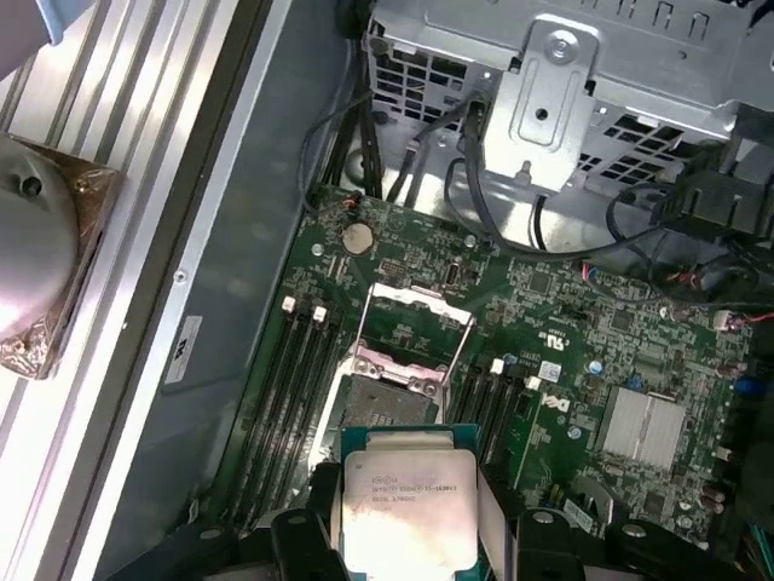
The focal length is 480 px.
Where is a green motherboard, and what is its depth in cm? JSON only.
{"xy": [584, 386], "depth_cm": 30.9}
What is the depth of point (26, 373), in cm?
32.9
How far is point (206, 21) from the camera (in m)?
0.355
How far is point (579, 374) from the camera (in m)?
0.310
